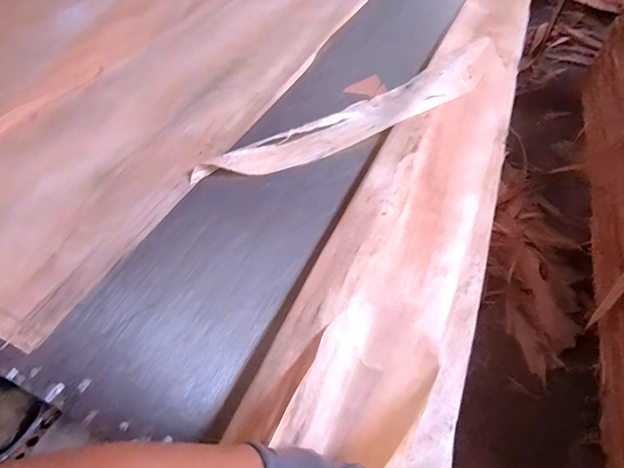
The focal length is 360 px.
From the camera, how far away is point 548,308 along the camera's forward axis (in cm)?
142.0

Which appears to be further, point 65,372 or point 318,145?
point 318,145

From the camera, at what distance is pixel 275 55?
125.5 centimetres

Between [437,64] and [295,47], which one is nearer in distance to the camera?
[437,64]

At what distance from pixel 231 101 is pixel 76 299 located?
688 millimetres

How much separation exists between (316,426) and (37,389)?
18.86 inches

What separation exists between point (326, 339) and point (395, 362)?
0.408 ft

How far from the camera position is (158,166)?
0.922 meters

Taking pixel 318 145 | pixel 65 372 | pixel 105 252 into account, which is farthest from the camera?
pixel 318 145

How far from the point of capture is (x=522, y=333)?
55.31 inches

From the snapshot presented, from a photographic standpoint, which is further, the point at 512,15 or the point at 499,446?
the point at 512,15

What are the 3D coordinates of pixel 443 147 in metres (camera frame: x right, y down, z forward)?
(0.345, -0.225, 0.930)

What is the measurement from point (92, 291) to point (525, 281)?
156.6cm

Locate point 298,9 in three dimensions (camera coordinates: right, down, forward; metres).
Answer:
(-0.054, -0.949, 1.516)

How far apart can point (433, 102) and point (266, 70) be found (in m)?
0.558

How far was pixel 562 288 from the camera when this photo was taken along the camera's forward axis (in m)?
1.427

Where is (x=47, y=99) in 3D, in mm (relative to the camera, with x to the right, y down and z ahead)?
(-1198, -612, 1660)

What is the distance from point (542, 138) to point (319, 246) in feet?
6.829

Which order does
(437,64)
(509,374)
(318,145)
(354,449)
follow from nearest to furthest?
(354,449) < (318,145) < (437,64) < (509,374)

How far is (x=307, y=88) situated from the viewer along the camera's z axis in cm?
111.6

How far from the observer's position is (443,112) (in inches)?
39.78

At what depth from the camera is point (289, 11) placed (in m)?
1.512

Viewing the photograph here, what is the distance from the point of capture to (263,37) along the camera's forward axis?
136.3 centimetres
